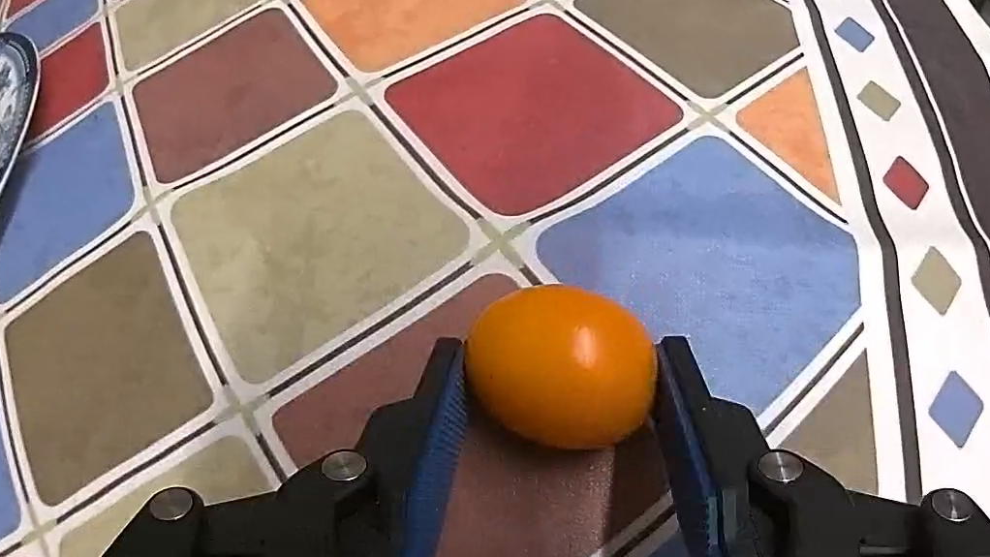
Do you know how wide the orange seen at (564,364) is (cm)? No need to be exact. 4 centimetres
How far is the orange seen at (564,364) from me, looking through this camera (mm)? 102 millimetres
